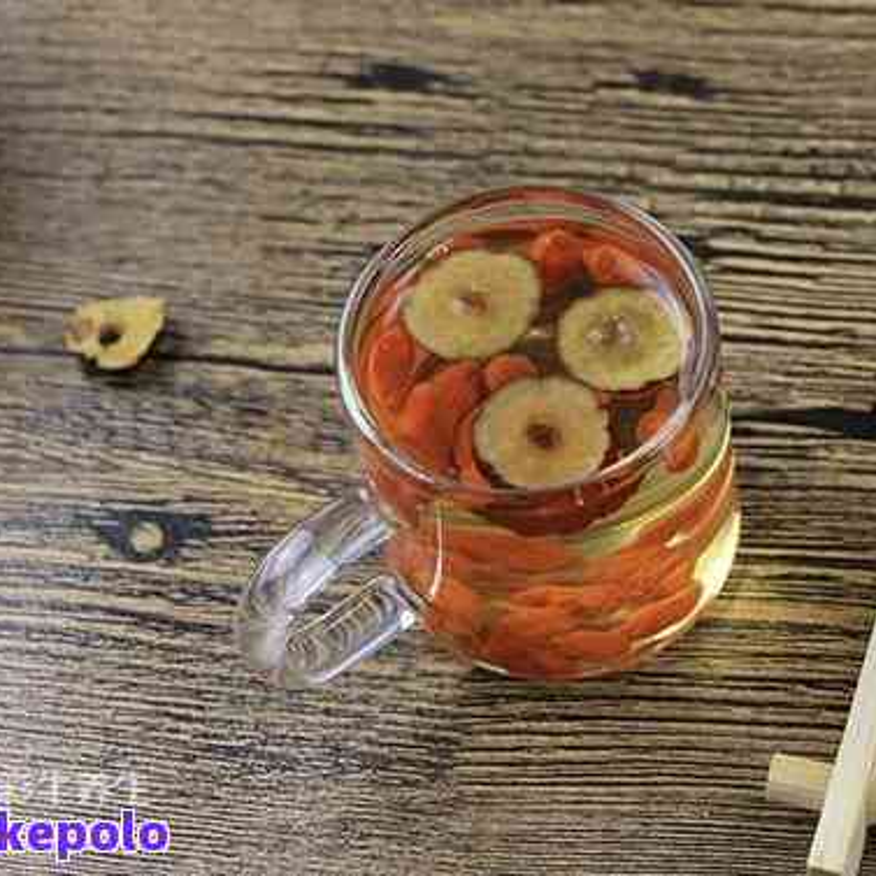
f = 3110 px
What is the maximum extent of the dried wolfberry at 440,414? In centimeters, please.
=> It measures roughly 1.9 centimeters.
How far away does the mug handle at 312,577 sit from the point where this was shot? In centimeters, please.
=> Roughly 55.9 centimeters from the viewpoint.
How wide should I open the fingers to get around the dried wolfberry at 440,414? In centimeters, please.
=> It measures about 1.0 centimeters.
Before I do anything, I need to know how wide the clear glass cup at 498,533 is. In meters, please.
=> Approximately 0.100 meters.
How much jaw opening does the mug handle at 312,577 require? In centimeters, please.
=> Somewhere near 2.7 centimeters.
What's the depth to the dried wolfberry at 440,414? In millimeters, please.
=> Roughly 554 millimeters.
